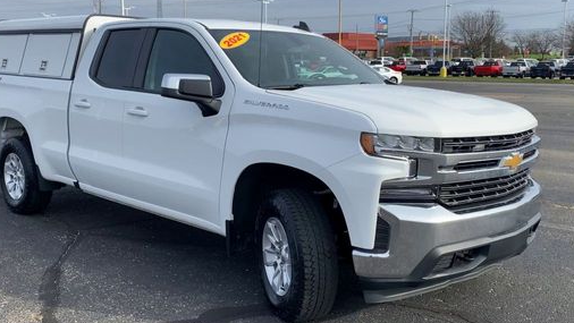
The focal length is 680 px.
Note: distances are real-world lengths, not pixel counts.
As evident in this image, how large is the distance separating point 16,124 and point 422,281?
5.04 m

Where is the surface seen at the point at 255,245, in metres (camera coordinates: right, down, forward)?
(-0.21, 0.57, 4.63)

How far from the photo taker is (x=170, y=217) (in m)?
5.11

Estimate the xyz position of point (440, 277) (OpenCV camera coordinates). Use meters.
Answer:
(0.87, 0.66, 3.90)

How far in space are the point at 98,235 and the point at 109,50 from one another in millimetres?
1729

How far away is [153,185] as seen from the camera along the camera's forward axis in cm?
510

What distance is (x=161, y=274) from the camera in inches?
203

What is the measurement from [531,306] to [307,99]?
2.08 m

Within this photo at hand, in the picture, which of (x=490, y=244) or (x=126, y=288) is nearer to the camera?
(x=490, y=244)

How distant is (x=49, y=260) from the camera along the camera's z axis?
18.0 ft

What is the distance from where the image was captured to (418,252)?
12.1 ft

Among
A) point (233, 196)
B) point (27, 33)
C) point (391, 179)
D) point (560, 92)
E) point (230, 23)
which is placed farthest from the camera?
point (560, 92)

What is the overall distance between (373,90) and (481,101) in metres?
0.71

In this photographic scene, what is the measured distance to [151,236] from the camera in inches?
246

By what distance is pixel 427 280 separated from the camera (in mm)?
3854

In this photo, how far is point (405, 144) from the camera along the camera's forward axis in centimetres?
370

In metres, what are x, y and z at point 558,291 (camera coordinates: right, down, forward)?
(1.92, 0.92, 4.89)

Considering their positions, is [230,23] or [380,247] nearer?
[380,247]

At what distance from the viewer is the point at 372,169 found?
366 centimetres

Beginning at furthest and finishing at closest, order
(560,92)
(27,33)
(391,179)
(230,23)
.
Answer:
(560,92) > (27,33) > (230,23) > (391,179)

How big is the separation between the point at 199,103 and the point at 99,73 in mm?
1587

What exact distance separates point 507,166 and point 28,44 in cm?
493

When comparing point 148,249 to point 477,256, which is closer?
point 477,256
